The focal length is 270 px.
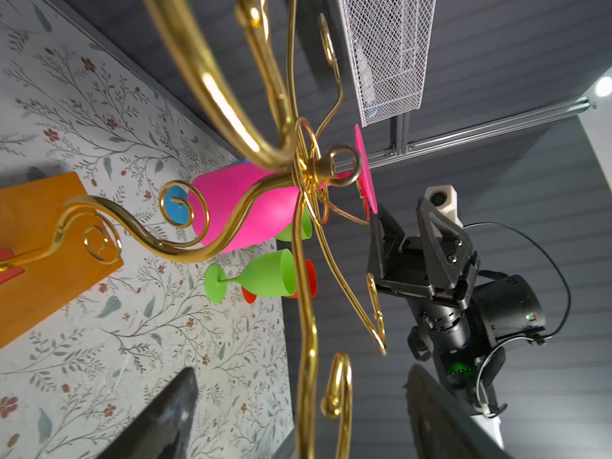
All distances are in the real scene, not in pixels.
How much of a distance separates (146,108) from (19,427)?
16.79 inches

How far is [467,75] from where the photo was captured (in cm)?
62.5

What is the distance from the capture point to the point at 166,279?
0.441 metres

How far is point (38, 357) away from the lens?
0.885ft

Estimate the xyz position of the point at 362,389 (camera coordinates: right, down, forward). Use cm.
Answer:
(16.8, 44.7, 81.9)

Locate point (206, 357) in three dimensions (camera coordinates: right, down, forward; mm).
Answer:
(-184, 219, 496)

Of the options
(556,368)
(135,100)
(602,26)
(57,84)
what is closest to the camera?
(57,84)

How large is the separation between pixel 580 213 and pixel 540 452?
573mm

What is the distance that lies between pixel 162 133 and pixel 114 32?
6.11 inches

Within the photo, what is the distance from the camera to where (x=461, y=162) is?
853 mm

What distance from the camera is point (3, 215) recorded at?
24.7 cm

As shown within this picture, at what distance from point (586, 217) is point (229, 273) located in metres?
0.933

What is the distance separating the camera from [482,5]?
46.6cm

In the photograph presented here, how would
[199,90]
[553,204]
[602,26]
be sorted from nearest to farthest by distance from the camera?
[199,90] < [602,26] < [553,204]

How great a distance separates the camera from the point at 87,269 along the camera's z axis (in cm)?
30.9

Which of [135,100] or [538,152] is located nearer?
[135,100]

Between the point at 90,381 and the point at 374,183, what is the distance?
0.840 meters

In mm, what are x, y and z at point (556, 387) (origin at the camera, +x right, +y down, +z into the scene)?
(619, 366, 686)

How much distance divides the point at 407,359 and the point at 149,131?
0.836 metres

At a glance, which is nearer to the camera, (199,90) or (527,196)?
(199,90)

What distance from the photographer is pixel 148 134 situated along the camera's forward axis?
457 millimetres

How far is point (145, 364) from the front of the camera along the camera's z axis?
0.380 meters

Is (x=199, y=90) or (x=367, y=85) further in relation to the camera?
(x=367, y=85)
